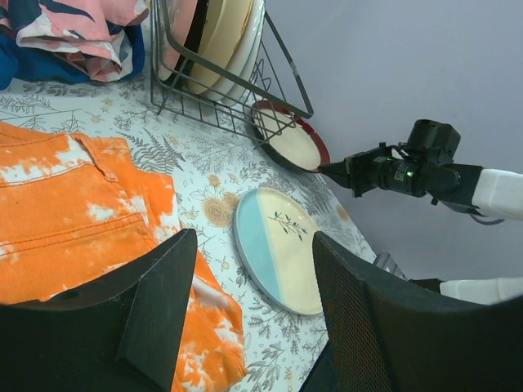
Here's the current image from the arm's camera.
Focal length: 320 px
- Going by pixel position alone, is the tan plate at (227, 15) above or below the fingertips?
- above
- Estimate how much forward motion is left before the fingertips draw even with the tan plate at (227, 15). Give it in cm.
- 38.1 cm
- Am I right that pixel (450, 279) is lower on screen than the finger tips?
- yes
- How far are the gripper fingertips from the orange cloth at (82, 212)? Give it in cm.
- 18.6 cm
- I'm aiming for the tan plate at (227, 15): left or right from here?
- left
